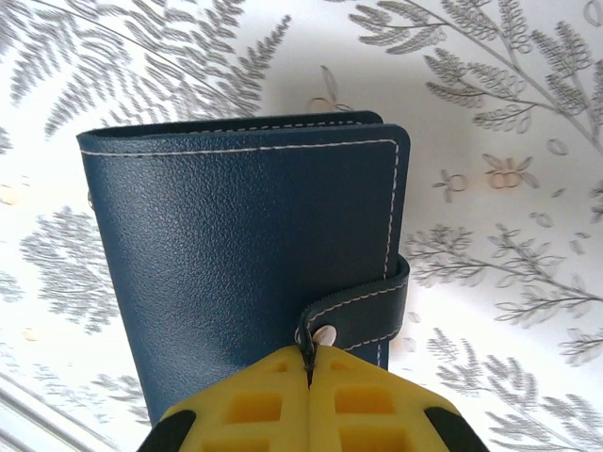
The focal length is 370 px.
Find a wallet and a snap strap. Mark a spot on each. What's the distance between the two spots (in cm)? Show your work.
Wallet: at (250, 230), depth ≈ 8.3 cm
Snap strap: at (363, 314), depth ≈ 9.7 cm
Gap across the image ≈ 3.6 cm
Depth gap = 9.7 - 8.3 = 1.4 cm
Distance = √(gap across the image² + depth gap²) = √(3.6² + 1.4²) = 3.9 cm
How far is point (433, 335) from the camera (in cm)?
13.9
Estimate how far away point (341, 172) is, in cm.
8.1
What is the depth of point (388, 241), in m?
0.093
